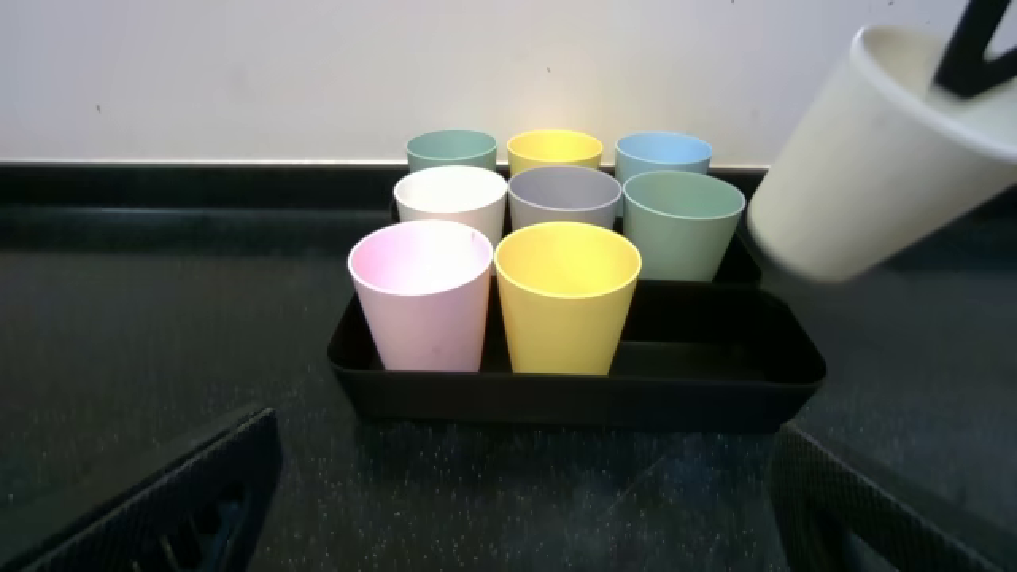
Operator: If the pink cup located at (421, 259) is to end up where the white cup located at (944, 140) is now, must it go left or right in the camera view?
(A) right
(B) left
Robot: A
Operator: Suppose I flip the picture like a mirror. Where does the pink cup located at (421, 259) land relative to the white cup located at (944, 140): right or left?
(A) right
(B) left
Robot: A
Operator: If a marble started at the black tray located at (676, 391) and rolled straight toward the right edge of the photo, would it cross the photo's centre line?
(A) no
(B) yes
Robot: A
